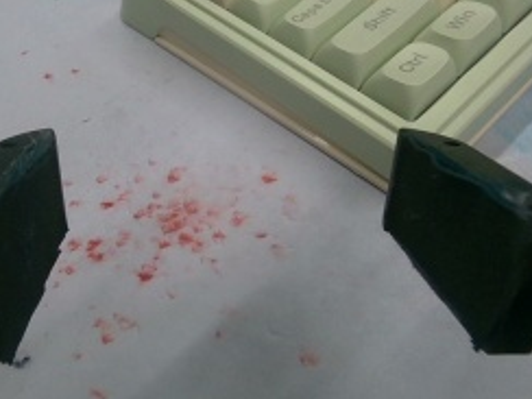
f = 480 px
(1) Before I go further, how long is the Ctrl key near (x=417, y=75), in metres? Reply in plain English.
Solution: Based on the photo, the length of the Ctrl key near (x=417, y=75) is estimated at 0.023 metres.
